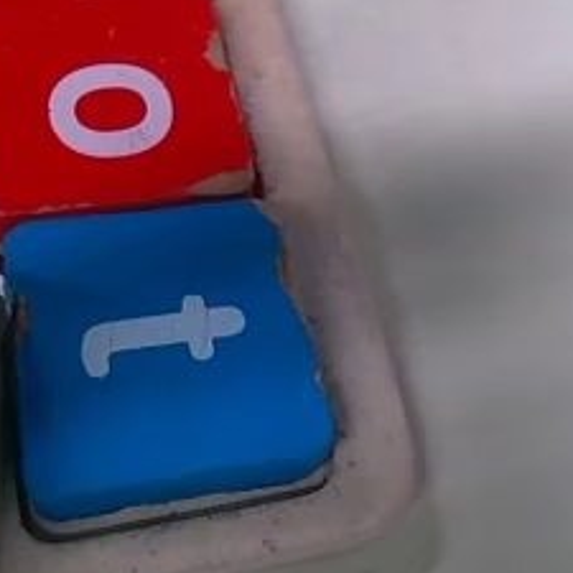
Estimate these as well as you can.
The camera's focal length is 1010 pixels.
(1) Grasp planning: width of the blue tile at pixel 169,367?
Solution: 3.0 cm.
